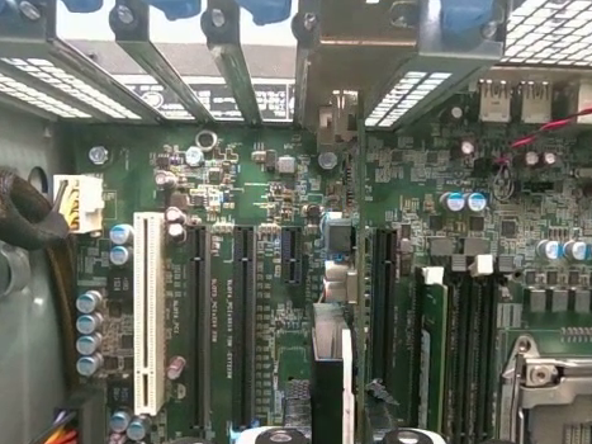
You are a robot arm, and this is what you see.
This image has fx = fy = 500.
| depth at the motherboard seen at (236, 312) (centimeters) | 22 |
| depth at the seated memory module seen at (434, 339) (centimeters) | 20 |
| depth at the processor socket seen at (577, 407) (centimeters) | 22 |
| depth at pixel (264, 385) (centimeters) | 22 |
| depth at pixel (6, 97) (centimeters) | 17 |
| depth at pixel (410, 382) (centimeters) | 22 |
